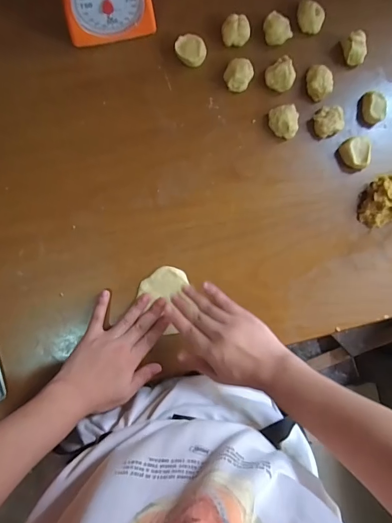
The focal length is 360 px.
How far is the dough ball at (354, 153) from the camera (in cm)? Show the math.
Edge pixels: (355, 136), (355, 171)
Actual size ≈ 5.3 cm
Size in pixels = 171 − 136 = 35 px
Distance from the camera = focal length × actual size / size in pixels = 360 × 5.3 / 35 = 54.5 cm
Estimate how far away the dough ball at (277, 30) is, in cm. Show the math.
Edge pixels: (274, 10), (274, 46)
Actual size ≈ 5.3 cm
Size in pixels = 46 − 10 = 36 px
Distance from the camera = focal length × actual size / size in pixels = 360 × 5.3 / 36 = 53.0 cm
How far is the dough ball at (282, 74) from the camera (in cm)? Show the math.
Edge pixels: (283, 56), (282, 92)
Actual size ≈ 5.4 cm
Size in pixels = √((283 − 282)² + (92 − 56)²) = 36 px
Distance from the camera = focal length × actual size / size in pixels = 360 × 5.4 / 36 = 54.0 cm
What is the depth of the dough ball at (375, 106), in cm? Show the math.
Edge pixels: (373, 90), (373, 125)
Actual size ≈ 5.4 cm
Size in pixels = 125 − 90 = 35 px
Distance from the camera = focal length × actual size / size in pixels = 360 × 5.4 / 35 = 55.5 cm
